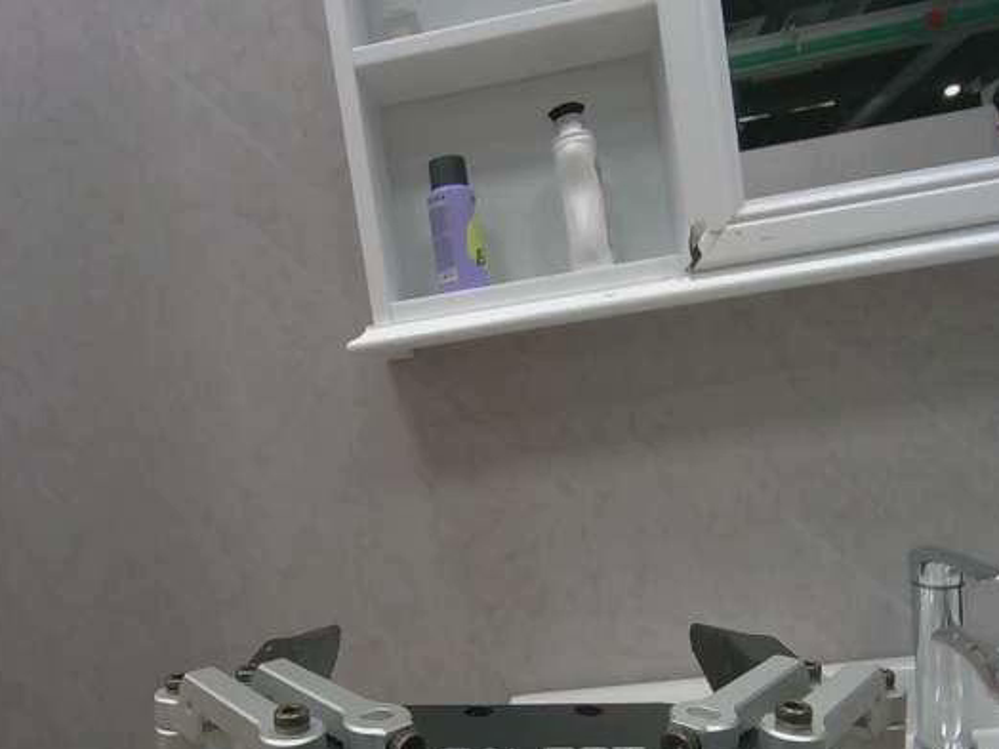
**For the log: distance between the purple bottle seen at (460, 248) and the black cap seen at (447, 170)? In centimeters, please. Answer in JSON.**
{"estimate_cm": 6.9}

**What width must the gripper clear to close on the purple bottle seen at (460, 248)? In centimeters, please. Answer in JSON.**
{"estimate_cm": 4.1}

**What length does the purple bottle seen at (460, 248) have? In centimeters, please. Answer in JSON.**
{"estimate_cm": 11.4}

